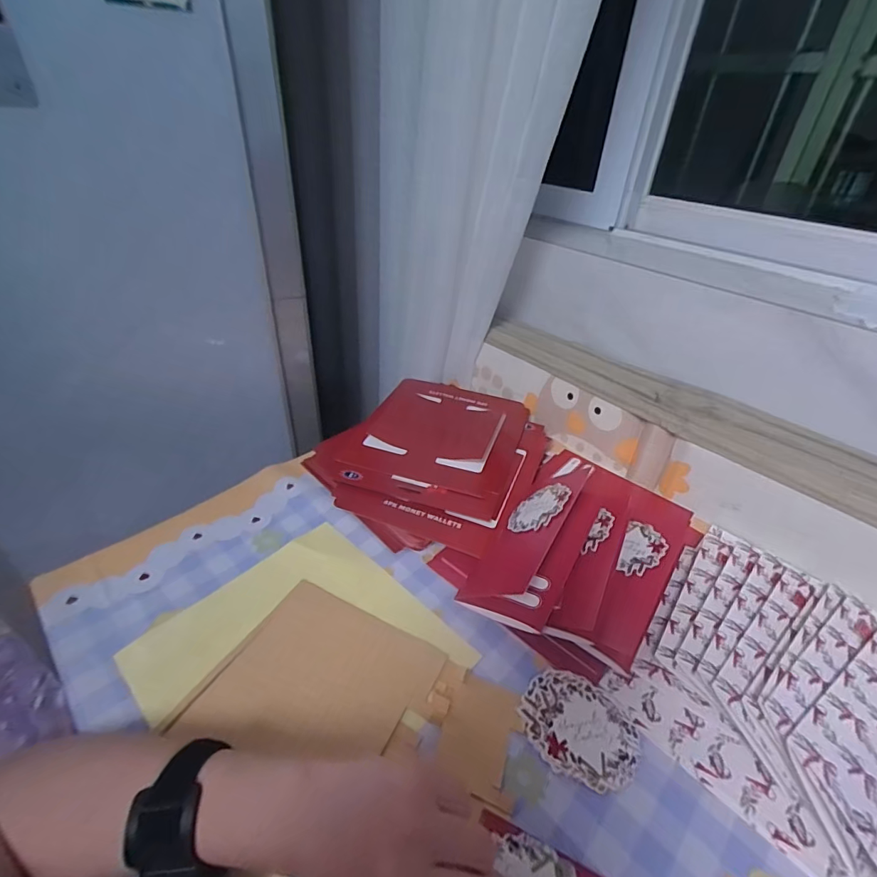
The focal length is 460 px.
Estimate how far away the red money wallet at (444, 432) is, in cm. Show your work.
Endpoints: (341, 447), (518, 445)
Physical size ≈ 23.9 cm
Size in the image = √((518 − 341)² + (447 − 445)²) = 177 px
Distance from the camera = focal length × physical size ÷ size in the image = 460 × 23.9 ÷ 177 = 62.1 cm
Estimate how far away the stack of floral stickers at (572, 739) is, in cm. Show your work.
Endpoints: (530, 681), (629, 783)
Physical size ≈ 10.9 cm
Size in the image = √((629 − 530)² + (783 − 681)²) = 142 px
Distance from the camera = focal length × physical size ÷ size in the image = 460 × 10.9 ÷ 142 = 35.3 cm
